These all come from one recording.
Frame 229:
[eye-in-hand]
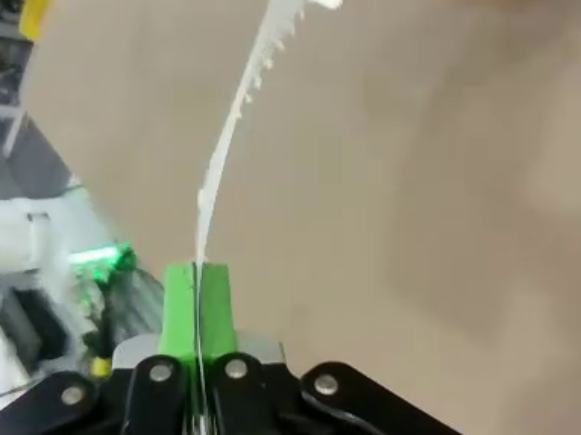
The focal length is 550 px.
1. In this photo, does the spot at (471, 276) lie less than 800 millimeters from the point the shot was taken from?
yep
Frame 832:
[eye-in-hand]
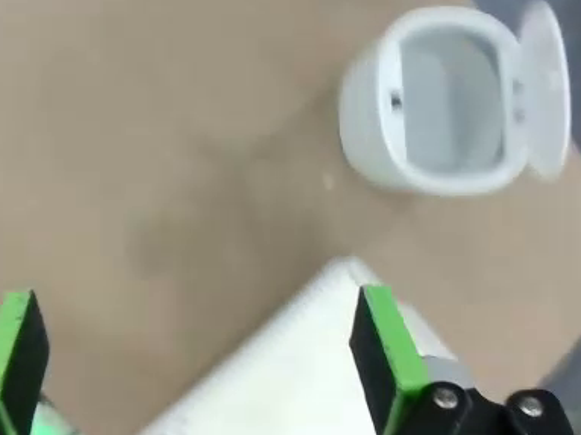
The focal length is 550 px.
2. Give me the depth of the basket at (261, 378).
approximately 516 millimeters
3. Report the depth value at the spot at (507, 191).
approximately 549 millimeters
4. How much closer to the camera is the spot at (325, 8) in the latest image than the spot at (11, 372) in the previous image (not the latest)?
493 millimeters
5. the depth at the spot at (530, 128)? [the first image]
approximately 371 millimeters
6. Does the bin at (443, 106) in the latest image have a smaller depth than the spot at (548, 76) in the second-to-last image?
nope
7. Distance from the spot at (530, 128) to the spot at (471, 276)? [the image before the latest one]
approximately 119 millimeters
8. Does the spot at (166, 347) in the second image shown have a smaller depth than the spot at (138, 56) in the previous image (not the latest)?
yep
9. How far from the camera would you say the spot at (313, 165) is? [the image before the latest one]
approximately 482 millimeters
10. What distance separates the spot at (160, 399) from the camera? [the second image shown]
approximately 520 millimeters
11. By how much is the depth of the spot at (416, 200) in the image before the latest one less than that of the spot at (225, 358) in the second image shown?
97 millimeters
